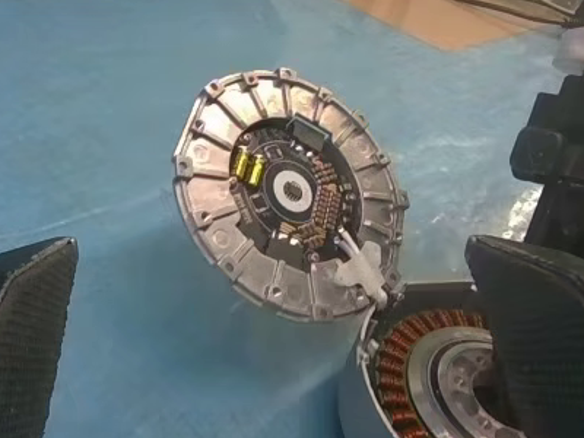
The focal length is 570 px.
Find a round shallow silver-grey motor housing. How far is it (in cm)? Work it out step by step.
Location: (291, 202)
Endpoints: (231, 75), (346, 315)
Size in pixels = √((346 − 231)² + (315 − 75)²) = 266 px
Actual size ≈ 9.4 cm
Depth = focal length × actual size ÷ size in pixels = 570 × 9.4 ÷ 266 = 20.1 cm
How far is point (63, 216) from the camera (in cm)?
26.4
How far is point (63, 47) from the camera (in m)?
0.412
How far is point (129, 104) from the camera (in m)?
0.361
